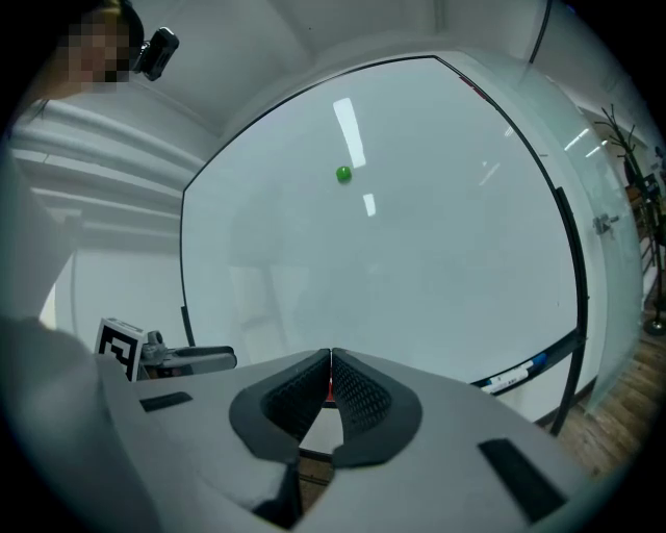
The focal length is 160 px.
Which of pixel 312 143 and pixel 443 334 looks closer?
pixel 443 334

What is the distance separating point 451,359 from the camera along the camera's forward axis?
0.216 meters

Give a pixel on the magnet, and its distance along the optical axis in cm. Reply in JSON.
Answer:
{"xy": [342, 174], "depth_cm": 28.9}

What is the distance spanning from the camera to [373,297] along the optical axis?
0.883 ft

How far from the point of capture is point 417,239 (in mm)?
247

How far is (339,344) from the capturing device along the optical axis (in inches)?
11.26

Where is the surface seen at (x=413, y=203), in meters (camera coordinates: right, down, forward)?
(0.146, -0.118, 0.249)

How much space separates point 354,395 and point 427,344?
0.225 metres

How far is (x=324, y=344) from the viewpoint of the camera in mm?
297

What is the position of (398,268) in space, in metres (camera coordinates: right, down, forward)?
(0.114, -0.003, 0.257)

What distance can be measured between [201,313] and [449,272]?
28.22 inches

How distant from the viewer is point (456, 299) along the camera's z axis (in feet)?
0.725

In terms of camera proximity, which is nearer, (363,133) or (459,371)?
(459,371)

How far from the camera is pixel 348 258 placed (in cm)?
28.7

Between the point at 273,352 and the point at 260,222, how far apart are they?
0.318 metres

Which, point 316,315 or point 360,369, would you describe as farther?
point 316,315

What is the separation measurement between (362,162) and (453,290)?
29.5cm

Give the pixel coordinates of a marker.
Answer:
(518, 374)

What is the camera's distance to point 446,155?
225 millimetres
